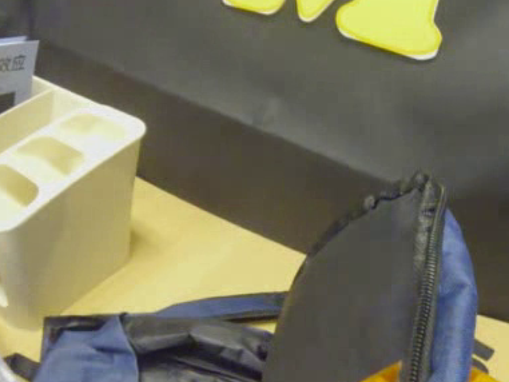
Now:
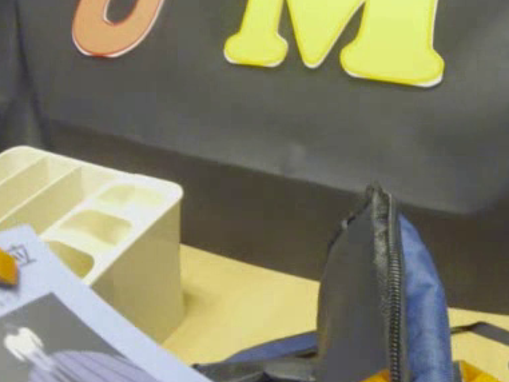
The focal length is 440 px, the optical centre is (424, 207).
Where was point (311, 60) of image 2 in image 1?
[307, 14]
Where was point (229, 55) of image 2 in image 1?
out of view
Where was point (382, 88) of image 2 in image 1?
[373, 54]
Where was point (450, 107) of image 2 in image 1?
[440, 85]
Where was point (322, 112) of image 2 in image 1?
[307, 69]
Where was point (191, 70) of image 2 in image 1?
[186, 7]
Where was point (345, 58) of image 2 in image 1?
[341, 17]
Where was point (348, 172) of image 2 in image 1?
[319, 137]
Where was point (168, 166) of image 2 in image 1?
[140, 101]
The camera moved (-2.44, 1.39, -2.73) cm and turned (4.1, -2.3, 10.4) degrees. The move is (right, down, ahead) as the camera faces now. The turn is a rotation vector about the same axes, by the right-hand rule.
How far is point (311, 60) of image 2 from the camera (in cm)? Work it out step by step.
Match in image 1: (307, 14)
Lens distortion: too large to triangulate
Depth by eye: about 60.5 cm
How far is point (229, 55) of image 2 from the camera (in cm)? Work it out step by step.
Match in image 1: out of view, so can't triangulate
Depth by eye: about 62.3 cm
